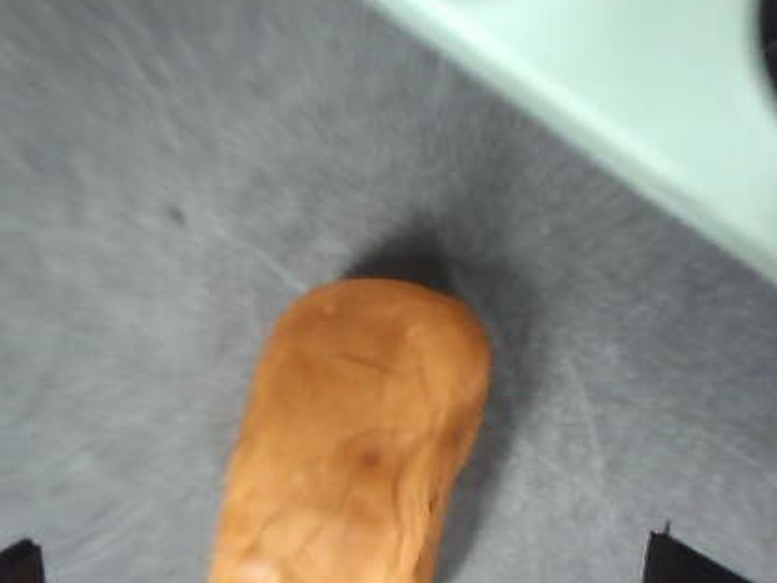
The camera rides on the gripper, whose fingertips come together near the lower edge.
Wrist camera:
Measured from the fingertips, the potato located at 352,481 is 4 centimetres away.
